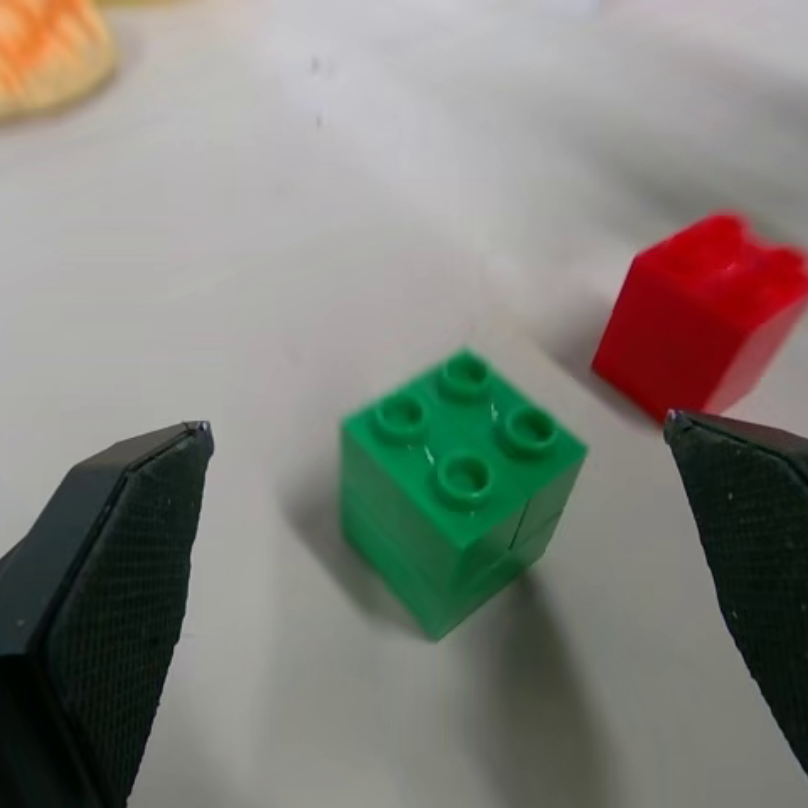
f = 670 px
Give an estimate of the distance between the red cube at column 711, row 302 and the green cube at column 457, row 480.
I get 3.0 in.
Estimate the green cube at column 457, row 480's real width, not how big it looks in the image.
It measures about 1.7 in.
